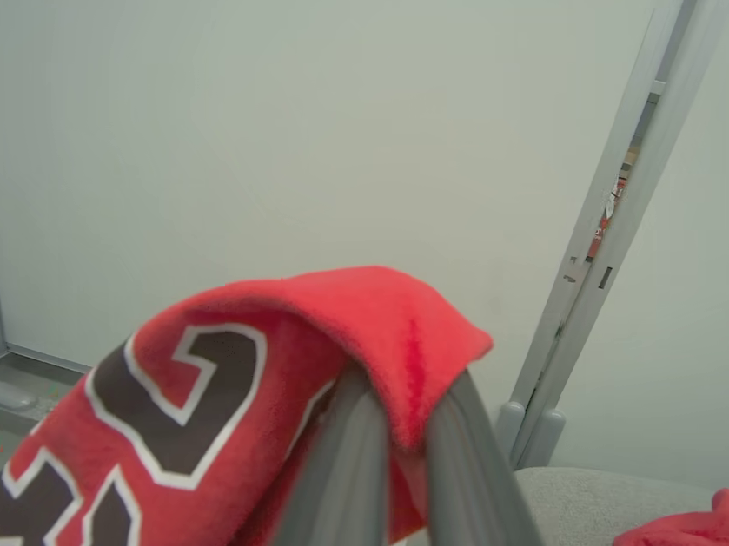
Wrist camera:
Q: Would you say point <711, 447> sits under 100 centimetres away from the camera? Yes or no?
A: Yes
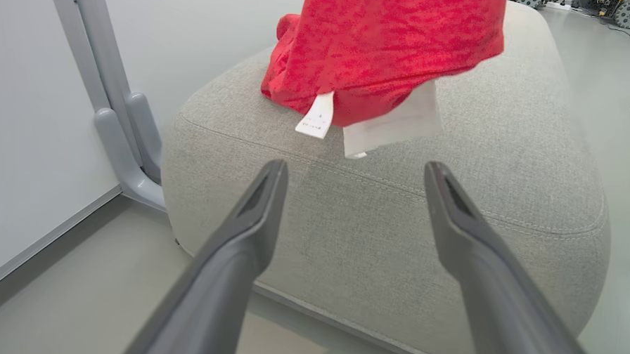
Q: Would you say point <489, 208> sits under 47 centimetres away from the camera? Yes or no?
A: Yes
